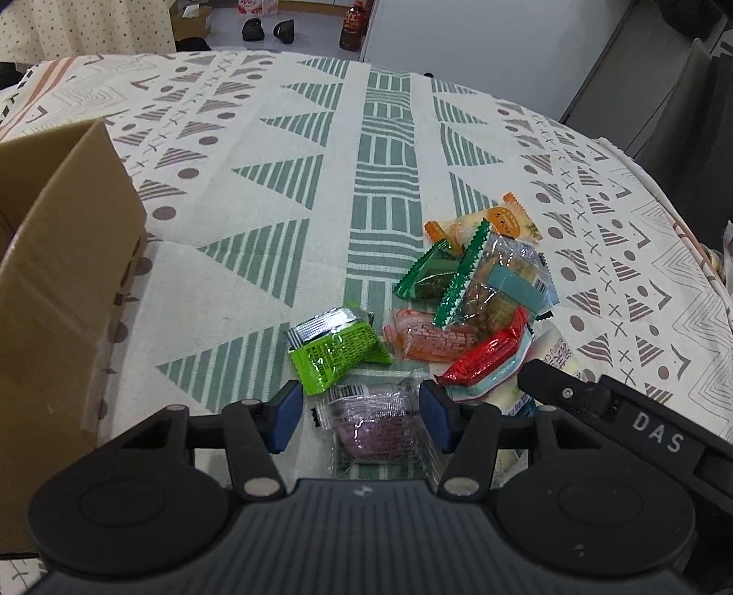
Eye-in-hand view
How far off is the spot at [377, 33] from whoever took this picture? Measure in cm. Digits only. 105.7
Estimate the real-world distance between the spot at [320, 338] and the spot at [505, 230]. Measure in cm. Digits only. 16.6
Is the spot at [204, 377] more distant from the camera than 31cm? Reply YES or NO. NO.
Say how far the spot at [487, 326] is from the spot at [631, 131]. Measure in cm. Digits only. 125.4
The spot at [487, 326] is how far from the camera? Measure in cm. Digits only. 18.1
